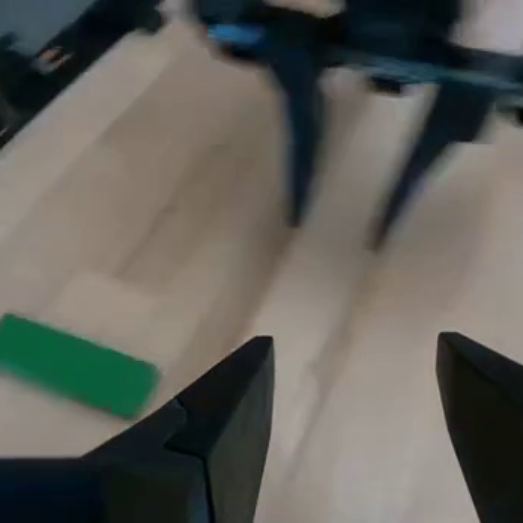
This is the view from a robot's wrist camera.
Input: tcp to the green bar-shaped block along the approach axis, how far
Measure in cm.
Output: around 8.2 cm
Input: How far must the arm move sideways so the gripper is aligned with the green bar-shaped block, in cm?
Output: left 11.6 cm
